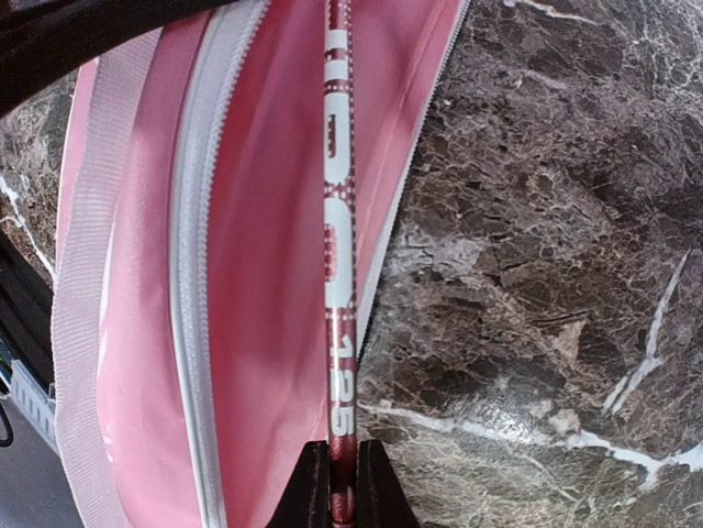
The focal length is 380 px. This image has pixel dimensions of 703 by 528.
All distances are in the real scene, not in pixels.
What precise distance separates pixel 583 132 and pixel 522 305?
6.8 cm

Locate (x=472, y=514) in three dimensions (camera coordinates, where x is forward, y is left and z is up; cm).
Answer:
(13.4, -5.8, -11.0)

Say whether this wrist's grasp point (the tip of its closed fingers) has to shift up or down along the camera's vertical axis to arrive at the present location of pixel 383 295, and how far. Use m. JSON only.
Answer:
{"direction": "up", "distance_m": 0.041}

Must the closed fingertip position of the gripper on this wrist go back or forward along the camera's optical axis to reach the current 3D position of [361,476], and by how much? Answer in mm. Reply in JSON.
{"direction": "back", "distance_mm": 22}

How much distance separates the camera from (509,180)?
121 mm

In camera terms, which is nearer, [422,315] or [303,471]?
[303,471]

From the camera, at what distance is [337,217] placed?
0.244 ft

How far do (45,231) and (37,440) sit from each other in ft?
0.561

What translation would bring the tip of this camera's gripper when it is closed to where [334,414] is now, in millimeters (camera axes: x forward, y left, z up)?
(-20, 2, 21)

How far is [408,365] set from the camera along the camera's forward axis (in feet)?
0.445

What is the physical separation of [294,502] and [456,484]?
0.335ft

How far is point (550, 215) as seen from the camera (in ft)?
0.388

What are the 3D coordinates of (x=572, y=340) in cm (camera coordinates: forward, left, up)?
(11.9, -8.6, -2.8)

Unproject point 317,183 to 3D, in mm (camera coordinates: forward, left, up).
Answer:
(130, 8, 29)

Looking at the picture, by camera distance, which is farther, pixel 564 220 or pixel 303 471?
pixel 564 220

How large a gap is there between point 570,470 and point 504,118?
0.472 ft

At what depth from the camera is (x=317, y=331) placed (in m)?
0.135

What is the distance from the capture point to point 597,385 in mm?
118

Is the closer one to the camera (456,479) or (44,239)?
(456,479)

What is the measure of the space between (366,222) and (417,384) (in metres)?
0.063

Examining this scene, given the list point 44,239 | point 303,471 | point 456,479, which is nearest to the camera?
point 303,471

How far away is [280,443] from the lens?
0.140 meters

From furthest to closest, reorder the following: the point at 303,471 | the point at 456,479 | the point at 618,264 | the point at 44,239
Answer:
1. the point at 44,239
2. the point at 456,479
3. the point at 618,264
4. the point at 303,471

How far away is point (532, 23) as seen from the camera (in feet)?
0.364

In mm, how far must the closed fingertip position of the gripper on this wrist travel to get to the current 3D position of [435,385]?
54

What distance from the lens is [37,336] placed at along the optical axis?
0.195m

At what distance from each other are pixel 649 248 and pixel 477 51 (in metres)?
0.098
